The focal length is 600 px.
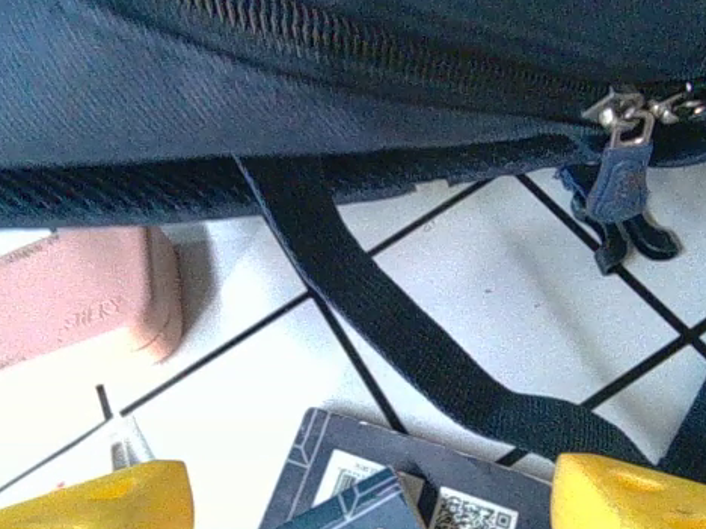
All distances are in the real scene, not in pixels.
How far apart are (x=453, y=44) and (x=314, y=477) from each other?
0.498 feet

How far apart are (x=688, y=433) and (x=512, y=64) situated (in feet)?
0.451

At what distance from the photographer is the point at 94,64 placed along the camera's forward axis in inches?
3.52

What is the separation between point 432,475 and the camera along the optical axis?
191mm

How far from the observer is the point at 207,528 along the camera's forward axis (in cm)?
21.1

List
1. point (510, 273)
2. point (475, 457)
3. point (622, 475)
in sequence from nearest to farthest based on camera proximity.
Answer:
point (622, 475) < point (475, 457) < point (510, 273)

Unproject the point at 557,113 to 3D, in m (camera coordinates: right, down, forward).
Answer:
(0.043, -0.032, 0.124)

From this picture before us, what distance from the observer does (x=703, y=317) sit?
0.664 ft

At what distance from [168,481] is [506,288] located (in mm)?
169

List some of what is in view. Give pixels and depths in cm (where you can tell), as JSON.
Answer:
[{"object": "dark strap", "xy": [386, 339]}, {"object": "shut zipper", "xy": [260, 18], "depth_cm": 8.8}]

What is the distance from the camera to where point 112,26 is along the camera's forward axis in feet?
0.280

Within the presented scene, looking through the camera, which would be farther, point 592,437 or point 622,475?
point 592,437

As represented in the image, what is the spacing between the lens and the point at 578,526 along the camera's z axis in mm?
83

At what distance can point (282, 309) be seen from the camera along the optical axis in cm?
25.2

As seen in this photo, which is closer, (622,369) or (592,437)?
(592,437)

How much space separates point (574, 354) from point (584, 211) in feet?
0.192

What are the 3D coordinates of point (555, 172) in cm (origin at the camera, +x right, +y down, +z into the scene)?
(8.4, -3.8, 24.5)

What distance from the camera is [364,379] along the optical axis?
0.225m
